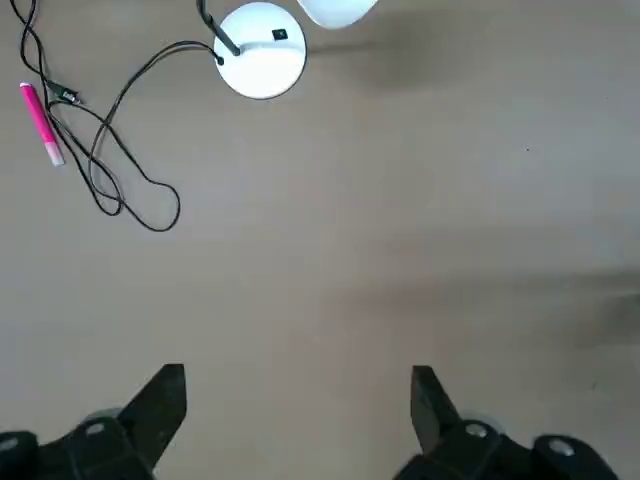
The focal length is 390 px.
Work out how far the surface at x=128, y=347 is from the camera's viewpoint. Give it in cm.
Its depth is about 64.7 cm.
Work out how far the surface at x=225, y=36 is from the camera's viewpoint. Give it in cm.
Its depth is about 50.8 cm.
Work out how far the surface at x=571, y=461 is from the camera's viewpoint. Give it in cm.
Its depth is about 8.4 cm.
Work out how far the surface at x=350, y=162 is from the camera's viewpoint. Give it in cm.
Its depth is about 60.6 cm.
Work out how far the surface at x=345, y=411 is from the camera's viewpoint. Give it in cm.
Its depth is about 64.6 cm.
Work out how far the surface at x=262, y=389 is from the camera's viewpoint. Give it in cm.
Its depth is about 64.7 cm.
